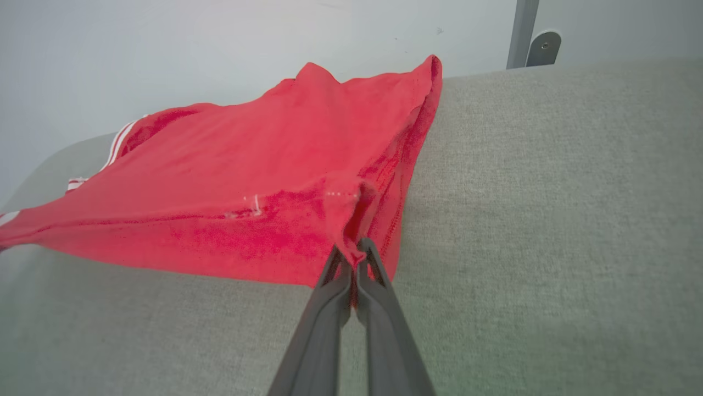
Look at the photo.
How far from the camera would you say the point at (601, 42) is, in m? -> It's about 0.409 metres away.
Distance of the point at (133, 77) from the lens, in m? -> About 0.550 metres.
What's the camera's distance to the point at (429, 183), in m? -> It's 0.198 metres away.
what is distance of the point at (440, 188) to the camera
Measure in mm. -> It's roughly 193 millimetres from the lens.
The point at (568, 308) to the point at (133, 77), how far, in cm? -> 78.7 centimetres
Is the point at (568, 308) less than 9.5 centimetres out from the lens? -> No
